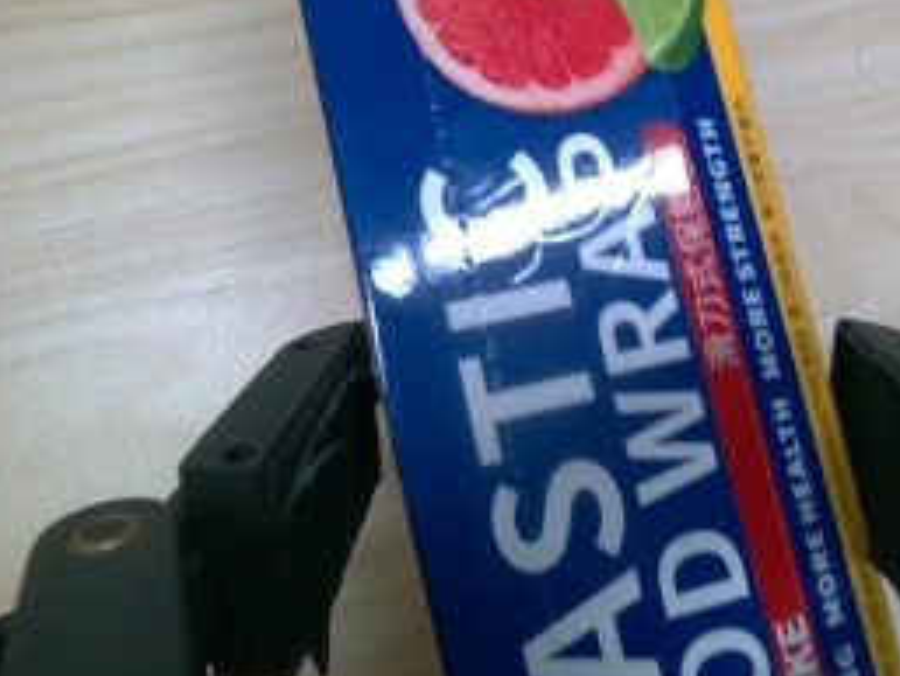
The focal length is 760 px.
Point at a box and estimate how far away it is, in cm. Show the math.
Pixel: (660, 614)
Endpoints: (380, 374), (797, 280)
Apparent size = √((797 - 380)² + (374 - 280)²) = 427 px
Real size ≈ 4.7 cm
Distance from the camera = focal length × real size / apparent size = 760 × 4.7 / 427 = 8.4 cm
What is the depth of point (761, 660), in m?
0.080
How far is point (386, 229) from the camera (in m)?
0.081
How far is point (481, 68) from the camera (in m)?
0.084
